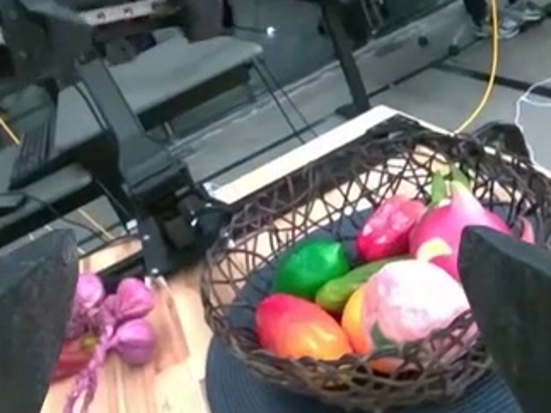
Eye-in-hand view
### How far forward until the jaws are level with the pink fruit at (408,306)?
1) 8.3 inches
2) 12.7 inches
1

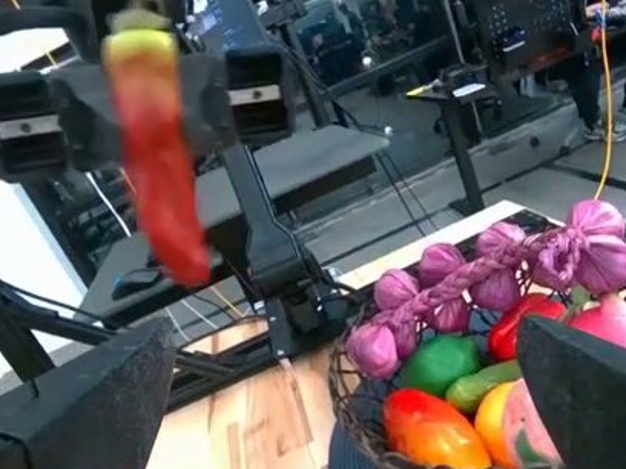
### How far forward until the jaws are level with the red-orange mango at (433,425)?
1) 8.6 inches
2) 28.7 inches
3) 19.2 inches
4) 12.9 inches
1

